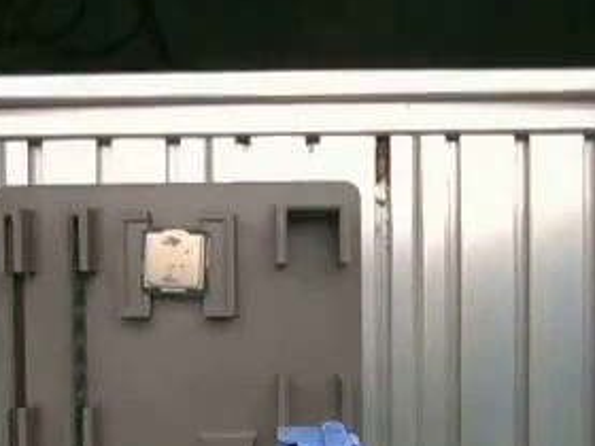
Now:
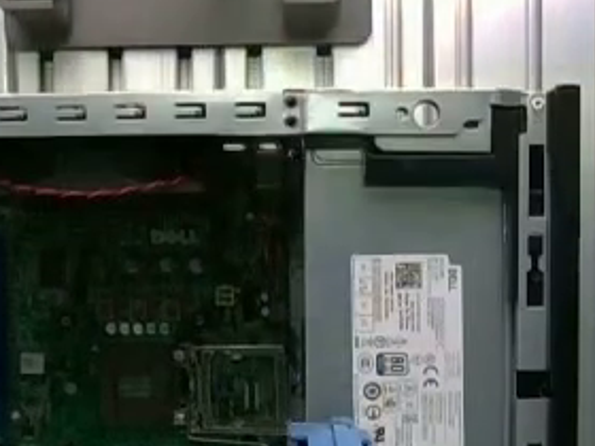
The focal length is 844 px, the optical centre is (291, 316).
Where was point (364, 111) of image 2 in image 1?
out of view
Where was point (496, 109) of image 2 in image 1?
out of view
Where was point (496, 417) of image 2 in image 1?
out of view
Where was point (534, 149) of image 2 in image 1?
out of view
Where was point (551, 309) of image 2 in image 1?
out of view
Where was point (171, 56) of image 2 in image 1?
out of view
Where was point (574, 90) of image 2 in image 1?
out of view
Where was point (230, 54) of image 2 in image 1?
out of view
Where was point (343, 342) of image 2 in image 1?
out of view
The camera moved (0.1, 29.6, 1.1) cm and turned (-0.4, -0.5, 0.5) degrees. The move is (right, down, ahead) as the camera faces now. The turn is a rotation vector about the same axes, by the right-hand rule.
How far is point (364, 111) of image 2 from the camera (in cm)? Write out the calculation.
In image 1: out of view, so can't triangulate
Depth ≈ 30.7 cm
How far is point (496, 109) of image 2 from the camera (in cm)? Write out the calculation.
In image 1: out of view, so can't triangulate
Depth ≈ 30.9 cm
